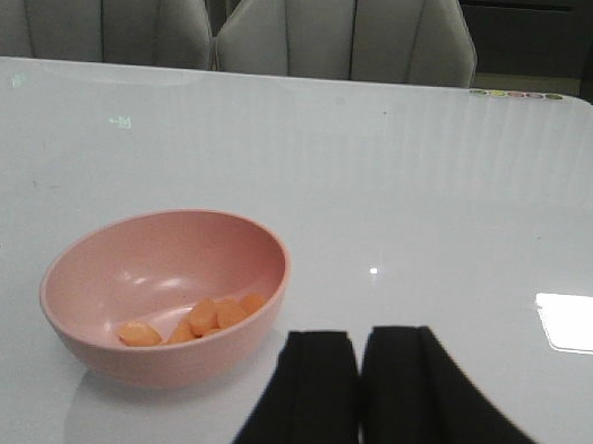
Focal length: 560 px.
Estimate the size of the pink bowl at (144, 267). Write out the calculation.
Actual span ≈ 12.4 cm
Edge pixels: (41, 298), (282, 298)
Span in the image = 282 − 41 = 241 px
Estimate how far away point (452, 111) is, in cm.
76.1
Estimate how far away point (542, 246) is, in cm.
48.1
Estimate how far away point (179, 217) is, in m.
0.380
